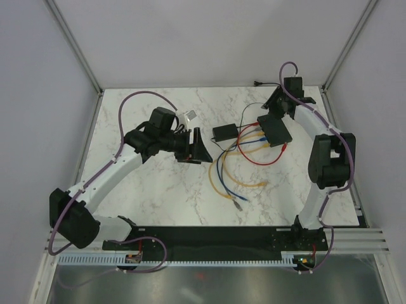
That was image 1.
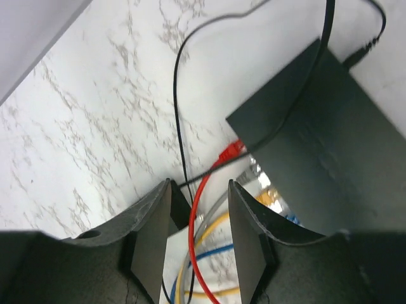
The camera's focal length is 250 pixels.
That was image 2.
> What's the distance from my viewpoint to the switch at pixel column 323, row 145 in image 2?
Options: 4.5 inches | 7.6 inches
7.6 inches
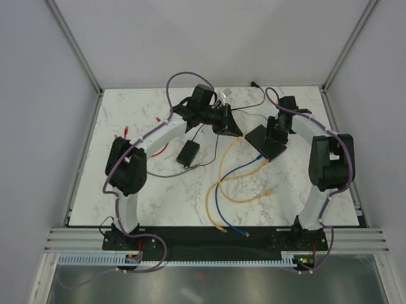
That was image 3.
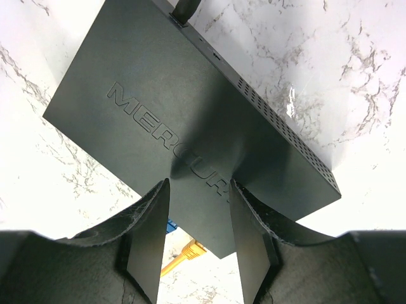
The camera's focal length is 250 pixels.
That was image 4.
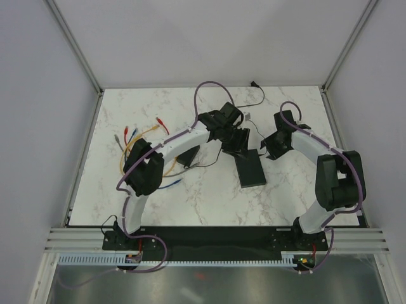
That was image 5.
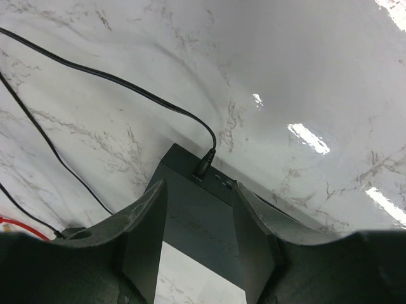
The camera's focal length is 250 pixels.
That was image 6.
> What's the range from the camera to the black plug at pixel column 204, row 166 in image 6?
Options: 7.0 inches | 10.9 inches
7.0 inches
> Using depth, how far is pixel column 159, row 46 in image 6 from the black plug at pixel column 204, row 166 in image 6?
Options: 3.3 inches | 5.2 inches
3.3 inches
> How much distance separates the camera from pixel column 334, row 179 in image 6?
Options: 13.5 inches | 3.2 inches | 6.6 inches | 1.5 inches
6.6 inches
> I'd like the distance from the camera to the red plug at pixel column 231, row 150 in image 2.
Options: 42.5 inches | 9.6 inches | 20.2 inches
9.6 inches
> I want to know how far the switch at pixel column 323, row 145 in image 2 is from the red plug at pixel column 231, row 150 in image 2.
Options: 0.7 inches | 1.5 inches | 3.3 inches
3.3 inches
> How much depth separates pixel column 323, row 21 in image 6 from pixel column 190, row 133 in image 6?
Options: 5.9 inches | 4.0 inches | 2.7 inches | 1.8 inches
2.7 inches
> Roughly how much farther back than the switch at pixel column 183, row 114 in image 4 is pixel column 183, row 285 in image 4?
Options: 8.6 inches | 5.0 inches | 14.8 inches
5.0 inches
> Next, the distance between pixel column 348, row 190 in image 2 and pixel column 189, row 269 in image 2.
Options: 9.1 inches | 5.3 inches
9.1 inches
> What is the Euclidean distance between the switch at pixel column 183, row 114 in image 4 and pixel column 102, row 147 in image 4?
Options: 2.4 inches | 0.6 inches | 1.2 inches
2.4 inches
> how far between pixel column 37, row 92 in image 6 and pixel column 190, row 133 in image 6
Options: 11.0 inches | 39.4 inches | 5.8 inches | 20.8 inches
5.8 inches
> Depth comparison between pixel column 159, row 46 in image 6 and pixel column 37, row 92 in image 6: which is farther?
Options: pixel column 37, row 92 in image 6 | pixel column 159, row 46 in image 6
pixel column 37, row 92 in image 6
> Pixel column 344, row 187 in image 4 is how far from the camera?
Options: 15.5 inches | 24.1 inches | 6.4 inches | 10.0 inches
6.4 inches
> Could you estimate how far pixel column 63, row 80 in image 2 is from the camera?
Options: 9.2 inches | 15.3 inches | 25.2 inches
15.3 inches
